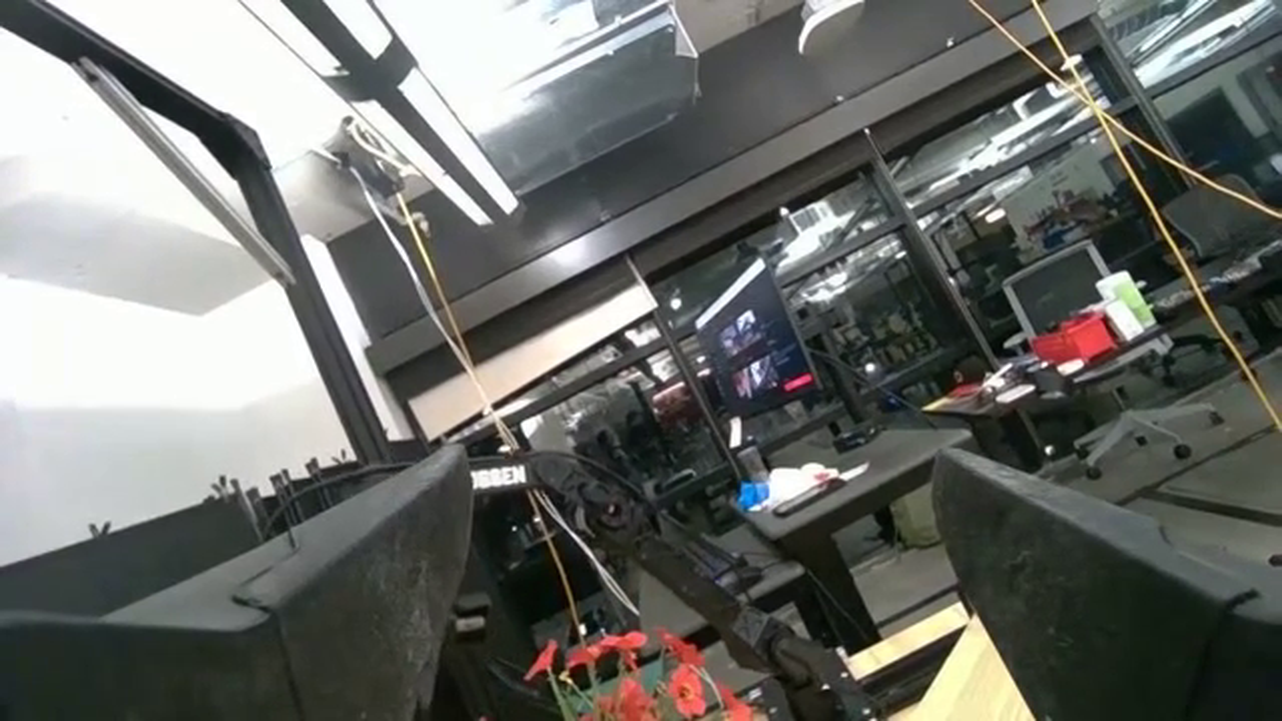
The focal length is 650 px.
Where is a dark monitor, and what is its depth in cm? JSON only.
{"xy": [746, 329], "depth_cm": 158.0}
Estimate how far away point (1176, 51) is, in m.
3.483
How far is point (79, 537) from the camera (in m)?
2.252
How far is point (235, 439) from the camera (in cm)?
302.4
